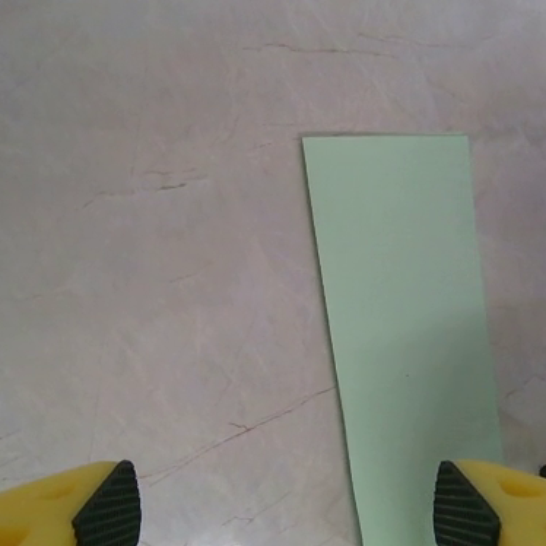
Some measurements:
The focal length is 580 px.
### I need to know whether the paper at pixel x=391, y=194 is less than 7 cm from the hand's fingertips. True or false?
False

